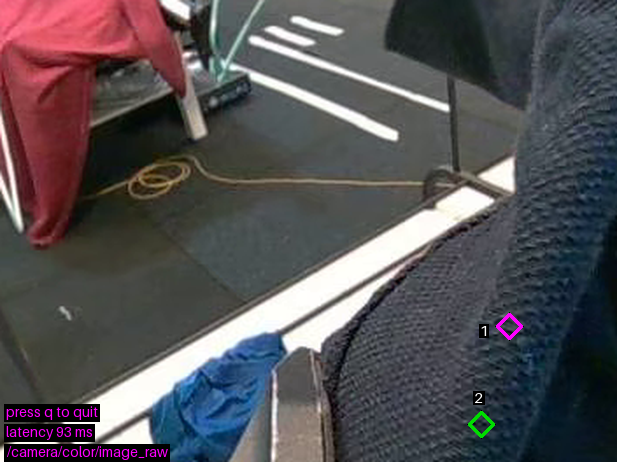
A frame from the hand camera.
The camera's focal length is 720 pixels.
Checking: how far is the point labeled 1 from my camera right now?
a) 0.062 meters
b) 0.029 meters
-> a) 0.062 meters
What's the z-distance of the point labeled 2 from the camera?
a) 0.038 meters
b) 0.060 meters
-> b) 0.060 meters
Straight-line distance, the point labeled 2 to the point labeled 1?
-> 0.009 meters
